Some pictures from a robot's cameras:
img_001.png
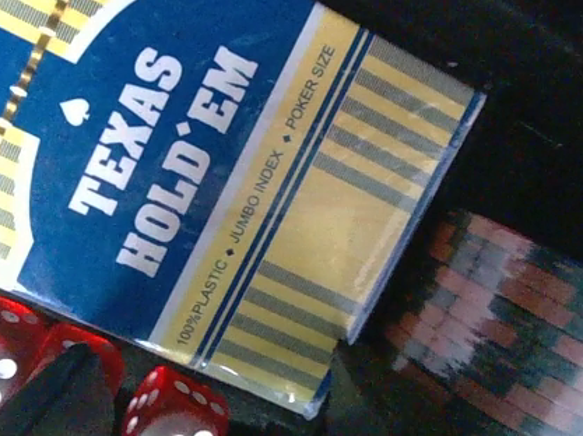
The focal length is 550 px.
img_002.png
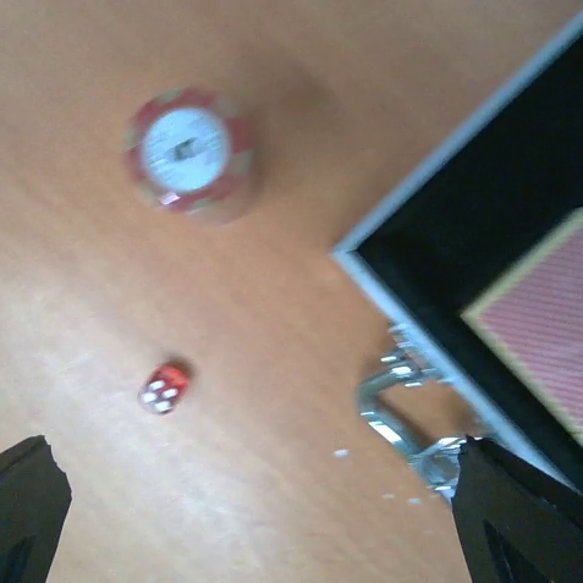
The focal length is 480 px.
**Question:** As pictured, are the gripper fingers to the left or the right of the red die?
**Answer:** right

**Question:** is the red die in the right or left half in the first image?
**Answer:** left

